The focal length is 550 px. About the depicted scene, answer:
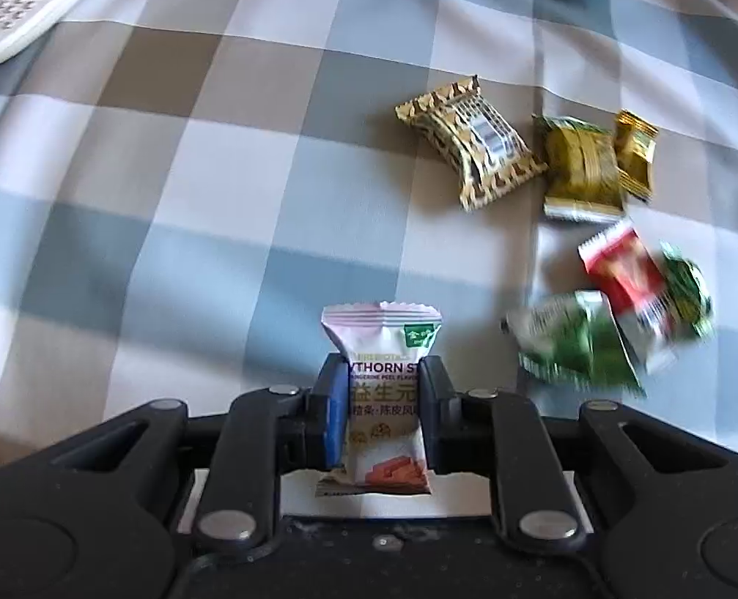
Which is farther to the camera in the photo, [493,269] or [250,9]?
[250,9]

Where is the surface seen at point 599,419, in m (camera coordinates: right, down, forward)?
(0.043, 0.023, 0.094)

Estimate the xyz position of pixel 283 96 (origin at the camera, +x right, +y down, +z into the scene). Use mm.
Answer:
(-50, -115, 296)

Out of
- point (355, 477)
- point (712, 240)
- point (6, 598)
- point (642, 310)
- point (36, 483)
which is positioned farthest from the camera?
point (712, 240)

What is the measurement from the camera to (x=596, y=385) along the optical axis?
260 mm

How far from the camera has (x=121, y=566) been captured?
54 millimetres

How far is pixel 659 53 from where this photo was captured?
32.9cm

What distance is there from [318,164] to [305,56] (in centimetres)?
7.6

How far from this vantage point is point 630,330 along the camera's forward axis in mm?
260

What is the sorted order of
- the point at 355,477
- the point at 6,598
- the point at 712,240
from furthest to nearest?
the point at 712,240 → the point at 355,477 → the point at 6,598

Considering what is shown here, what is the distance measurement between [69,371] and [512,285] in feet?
0.756

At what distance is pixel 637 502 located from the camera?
0.064m

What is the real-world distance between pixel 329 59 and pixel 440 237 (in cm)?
12.9

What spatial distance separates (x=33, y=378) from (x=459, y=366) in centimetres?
21.7

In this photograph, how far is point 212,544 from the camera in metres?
0.060

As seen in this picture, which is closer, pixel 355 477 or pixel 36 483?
pixel 36 483

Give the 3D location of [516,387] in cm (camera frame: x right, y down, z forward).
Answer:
(7.1, 4.4, 25.9)

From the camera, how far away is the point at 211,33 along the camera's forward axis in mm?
305

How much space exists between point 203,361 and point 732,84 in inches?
16.31

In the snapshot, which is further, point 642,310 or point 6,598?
point 642,310

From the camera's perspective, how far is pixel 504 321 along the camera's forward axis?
0.257 m

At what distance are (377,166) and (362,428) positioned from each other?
0.182 metres

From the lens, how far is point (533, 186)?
287 mm
